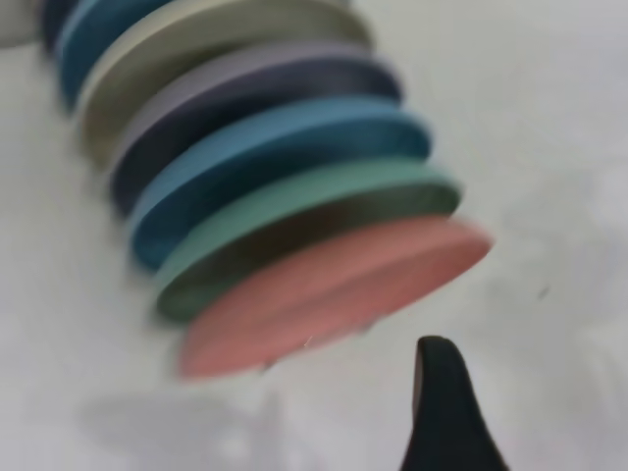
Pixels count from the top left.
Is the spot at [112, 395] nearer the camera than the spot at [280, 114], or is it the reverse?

the spot at [280, 114]

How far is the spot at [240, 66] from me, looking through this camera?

11.7 inches

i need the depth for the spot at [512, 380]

18.9 inches

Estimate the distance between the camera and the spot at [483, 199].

20.8 inches

